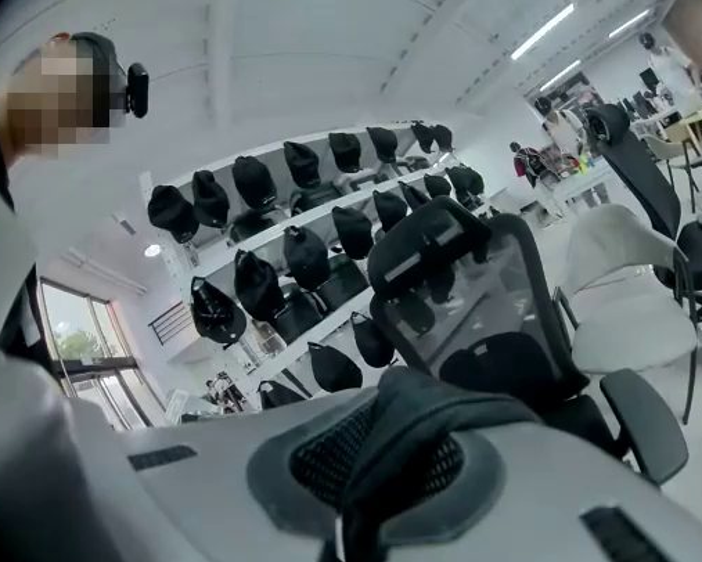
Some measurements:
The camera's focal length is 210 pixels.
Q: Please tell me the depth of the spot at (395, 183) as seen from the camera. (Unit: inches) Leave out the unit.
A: 43.7
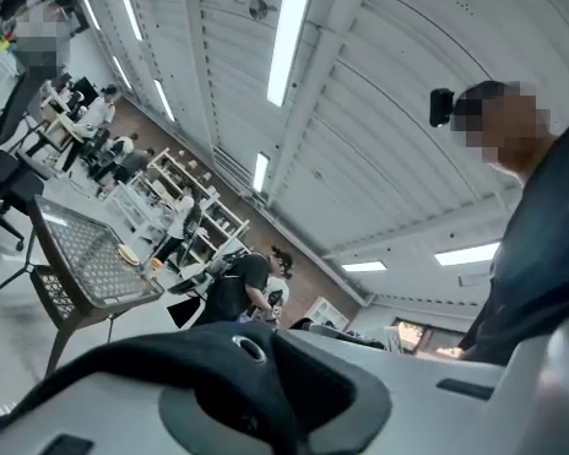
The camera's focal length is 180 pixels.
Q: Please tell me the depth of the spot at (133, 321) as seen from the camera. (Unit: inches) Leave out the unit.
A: 50.6
